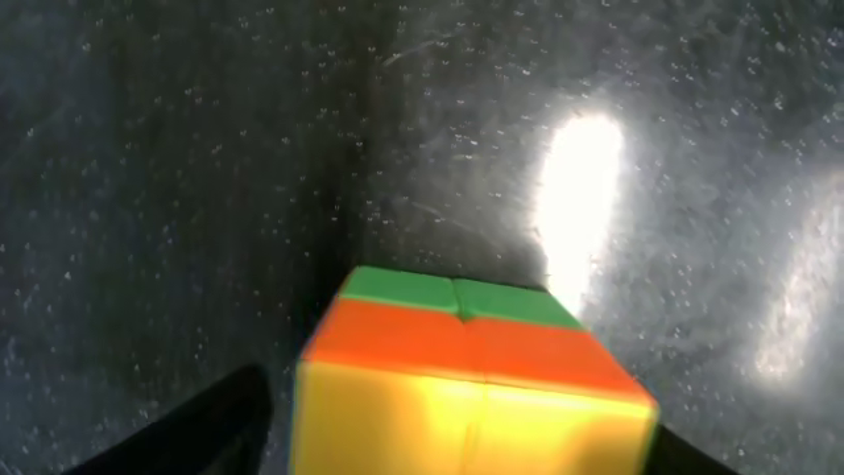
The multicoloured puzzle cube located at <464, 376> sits 3 centimetres from the gripper's fingertips.
